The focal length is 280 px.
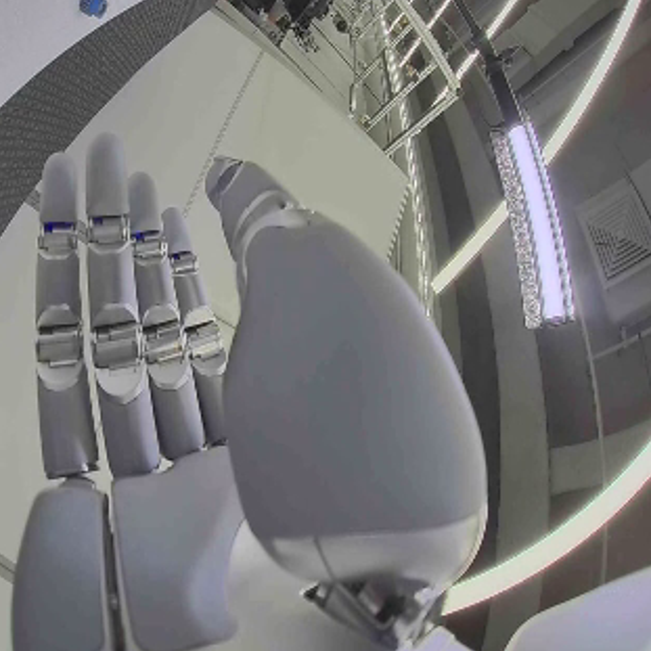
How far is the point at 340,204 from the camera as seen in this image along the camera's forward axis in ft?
4.738

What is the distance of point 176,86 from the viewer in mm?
913

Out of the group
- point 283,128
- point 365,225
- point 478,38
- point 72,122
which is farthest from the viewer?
point 365,225

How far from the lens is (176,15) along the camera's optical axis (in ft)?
1.136

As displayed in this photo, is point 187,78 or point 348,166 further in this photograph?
point 348,166

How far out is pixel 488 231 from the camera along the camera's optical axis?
1488 mm

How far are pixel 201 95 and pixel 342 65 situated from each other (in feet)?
7.589

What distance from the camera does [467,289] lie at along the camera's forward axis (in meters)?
2.411

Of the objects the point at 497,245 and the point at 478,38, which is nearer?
the point at 478,38

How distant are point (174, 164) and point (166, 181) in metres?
0.072

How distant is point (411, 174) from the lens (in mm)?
2399

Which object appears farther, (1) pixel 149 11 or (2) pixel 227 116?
(2) pixel 227 116

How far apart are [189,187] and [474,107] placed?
2.878 metres

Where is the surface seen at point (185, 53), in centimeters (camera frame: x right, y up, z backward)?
(-56.8, 95.4, -88.2)

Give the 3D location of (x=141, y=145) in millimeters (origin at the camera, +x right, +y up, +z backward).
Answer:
(-761, 608, -913)

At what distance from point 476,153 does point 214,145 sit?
245.7 cm

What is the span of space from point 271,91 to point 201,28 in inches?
16.15

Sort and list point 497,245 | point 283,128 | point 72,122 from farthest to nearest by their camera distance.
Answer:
point 497,245
point 283,128
point 72,122

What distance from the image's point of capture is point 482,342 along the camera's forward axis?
2221 mm

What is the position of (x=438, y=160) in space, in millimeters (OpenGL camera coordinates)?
(1252, 1329, -2709)

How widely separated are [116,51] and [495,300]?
102.01 inches

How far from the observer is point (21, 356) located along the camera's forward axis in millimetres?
594

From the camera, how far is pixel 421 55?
319.0 cm
